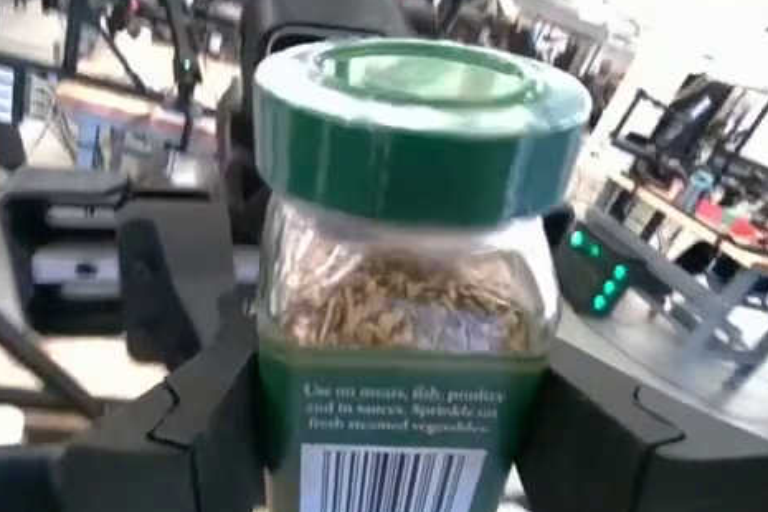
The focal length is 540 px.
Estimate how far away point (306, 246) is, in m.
0.072
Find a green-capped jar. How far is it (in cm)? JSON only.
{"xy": [417, 132], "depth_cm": 5.7}
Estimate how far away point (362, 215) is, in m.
0.065
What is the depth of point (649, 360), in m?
3.188
